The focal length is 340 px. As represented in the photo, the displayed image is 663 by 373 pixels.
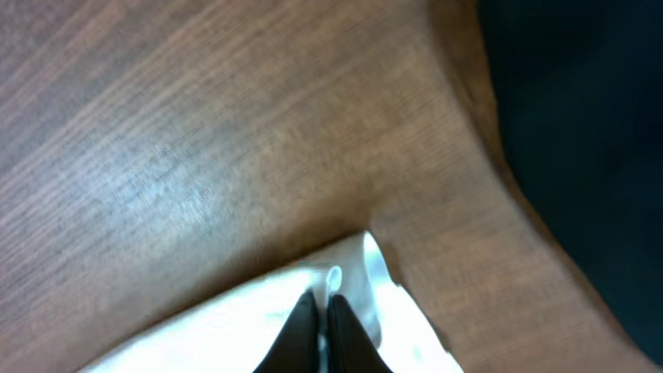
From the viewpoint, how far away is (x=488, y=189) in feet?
0.402

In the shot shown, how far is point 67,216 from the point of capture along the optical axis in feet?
0.473

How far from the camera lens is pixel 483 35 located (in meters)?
0.106

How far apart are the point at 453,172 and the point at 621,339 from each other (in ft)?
0.338

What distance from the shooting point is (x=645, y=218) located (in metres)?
0.116

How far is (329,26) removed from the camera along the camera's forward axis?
11.0 centimetres

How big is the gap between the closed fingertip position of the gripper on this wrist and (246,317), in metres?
0.075

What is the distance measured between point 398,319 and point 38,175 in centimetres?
16.4

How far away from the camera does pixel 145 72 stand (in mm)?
121

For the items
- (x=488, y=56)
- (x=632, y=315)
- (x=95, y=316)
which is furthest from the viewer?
(x=95, y=316)

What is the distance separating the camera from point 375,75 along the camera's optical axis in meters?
0.114

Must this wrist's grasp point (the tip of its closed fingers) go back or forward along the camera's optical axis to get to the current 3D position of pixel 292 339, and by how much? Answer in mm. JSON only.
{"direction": "back", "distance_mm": 29}

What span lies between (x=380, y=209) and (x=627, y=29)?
0.093 meters

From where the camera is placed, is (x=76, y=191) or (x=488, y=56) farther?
(x=76, y=191)

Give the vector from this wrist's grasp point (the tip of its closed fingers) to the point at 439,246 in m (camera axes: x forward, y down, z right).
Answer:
(0.037, -0.011, 0.044)

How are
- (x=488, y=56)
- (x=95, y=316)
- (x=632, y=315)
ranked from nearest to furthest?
(x=488, y=56), (x=632, y=315), (x=95, y=316)

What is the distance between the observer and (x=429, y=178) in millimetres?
123

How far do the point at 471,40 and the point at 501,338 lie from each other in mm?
121

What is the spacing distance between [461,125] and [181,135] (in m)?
0.102

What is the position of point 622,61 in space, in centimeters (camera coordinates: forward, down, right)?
(10.2, -3.8, 9.0)

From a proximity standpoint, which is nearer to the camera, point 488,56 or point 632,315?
point 488,56

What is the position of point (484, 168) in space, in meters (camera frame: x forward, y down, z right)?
(0.120, -0.006, 0.056)

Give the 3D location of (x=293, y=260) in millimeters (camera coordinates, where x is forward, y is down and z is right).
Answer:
(140, 31, -14)

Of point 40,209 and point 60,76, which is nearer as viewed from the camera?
point 60,76

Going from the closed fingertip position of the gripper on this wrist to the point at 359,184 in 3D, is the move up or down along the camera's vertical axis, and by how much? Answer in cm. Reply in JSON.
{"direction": "up", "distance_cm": 3.5}

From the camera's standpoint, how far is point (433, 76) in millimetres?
112
